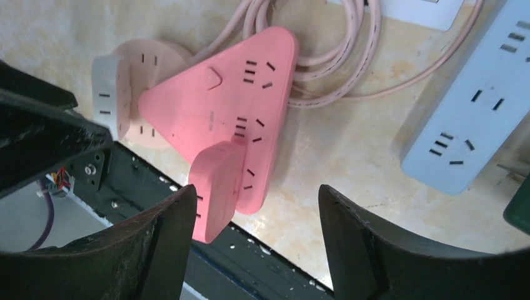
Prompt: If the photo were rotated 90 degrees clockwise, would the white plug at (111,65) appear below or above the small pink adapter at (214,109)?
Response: above

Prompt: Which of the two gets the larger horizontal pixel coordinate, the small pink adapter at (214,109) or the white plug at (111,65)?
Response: the small pink adapter

